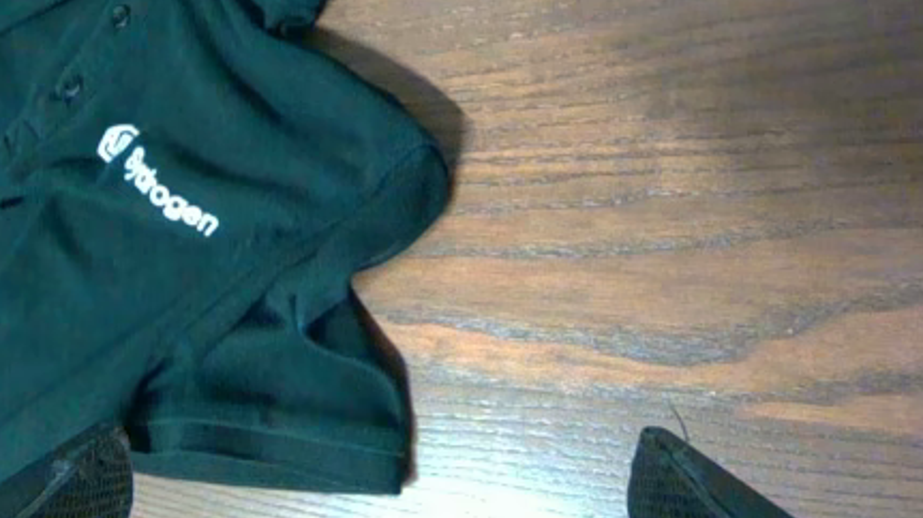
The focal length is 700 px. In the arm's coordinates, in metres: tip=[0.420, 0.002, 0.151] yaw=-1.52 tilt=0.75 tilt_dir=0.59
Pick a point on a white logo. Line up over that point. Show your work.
White logo: at (180, 210)
Where the gripper would land: (587, 411)
Gap right in the image ~ -0.173 m
Gap up in the image ~ 0.084 m
Image right, in the arm's axes = (cos(yaw), sin(yaw)) = (cos(-1.52), sin(-1.52)) = (0.051, -0.999)
Image up, in the arm's axes = (-sin(yaw), cos(yaw)) = (0.999, 0.051)
Move = gap right * image right + gap up * image up = -0.173 * (0.051, -0.999) + 0.084 * (0.999, 0.051) = (0.075, 0.177) m
Target = tip + move = (0.420, 0.002) + (0.075, 0.177) = (0.495, 0.179) m
Distance to move = sqrt(0.075**2 + 0.177**2) = 0.192 m
Lined up already (within 0.02 m)? 0.192 >= 0.02, so no
